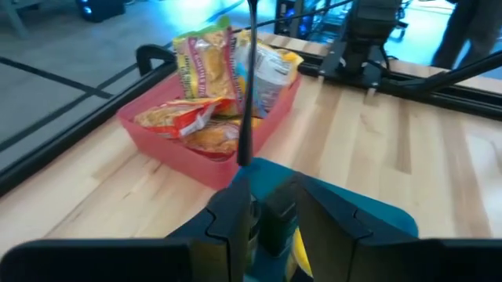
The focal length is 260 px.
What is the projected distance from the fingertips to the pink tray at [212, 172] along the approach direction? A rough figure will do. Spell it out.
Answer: Eighteen centimetres.
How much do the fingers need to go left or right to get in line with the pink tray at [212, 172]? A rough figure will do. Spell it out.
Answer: Left six centimetres.
